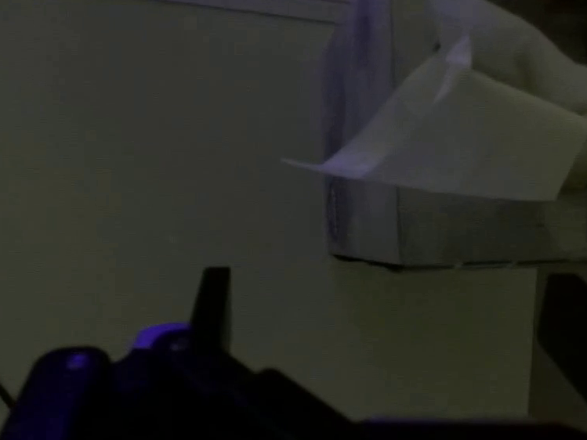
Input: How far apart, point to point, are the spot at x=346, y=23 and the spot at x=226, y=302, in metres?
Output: ~0.176 metres.
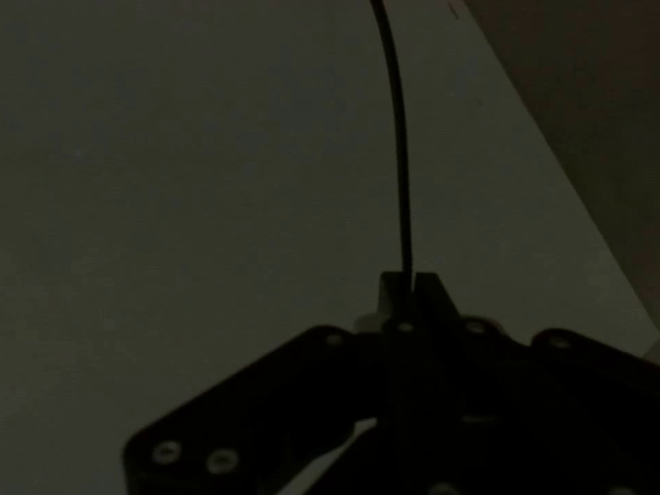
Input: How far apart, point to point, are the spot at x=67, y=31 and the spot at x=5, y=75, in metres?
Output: ~0.024 metres.
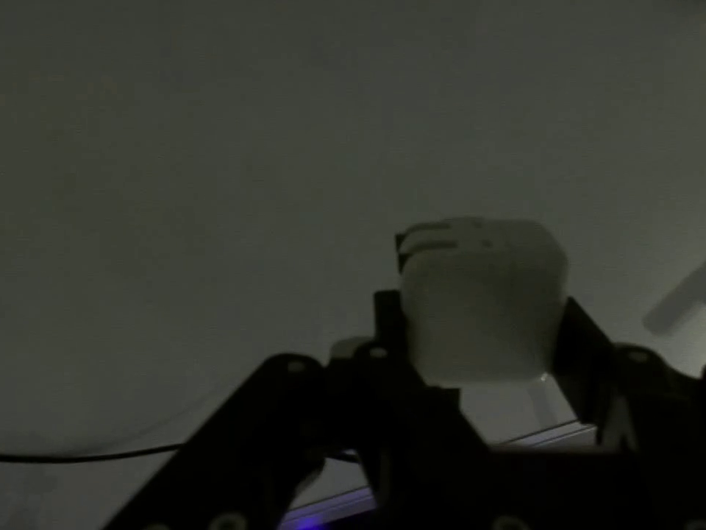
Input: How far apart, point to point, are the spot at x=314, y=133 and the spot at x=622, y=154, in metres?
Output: ~0.143 metres.
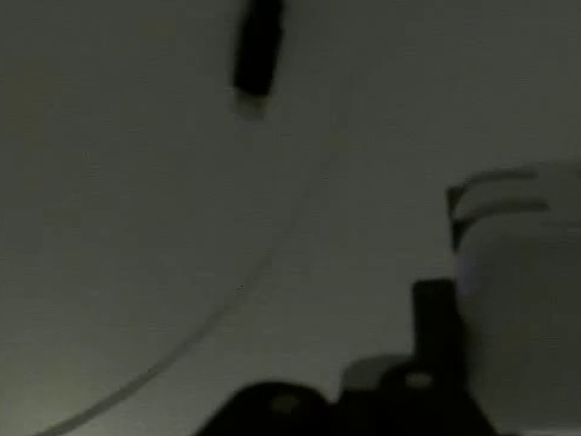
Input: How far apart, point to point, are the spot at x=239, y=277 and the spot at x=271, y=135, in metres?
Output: ~0.045 metres.
